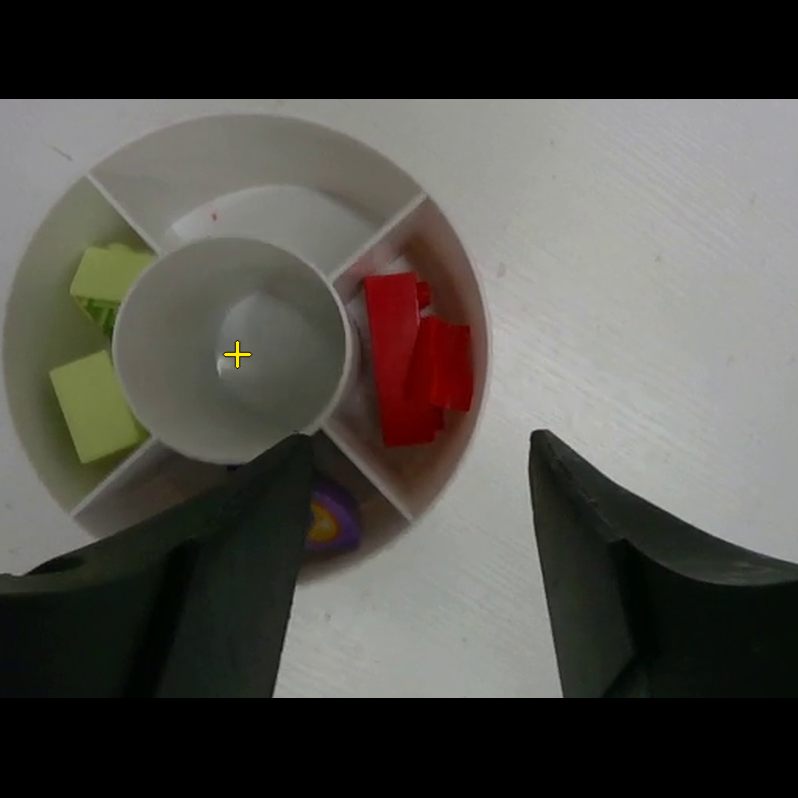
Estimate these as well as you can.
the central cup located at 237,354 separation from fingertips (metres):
0.131
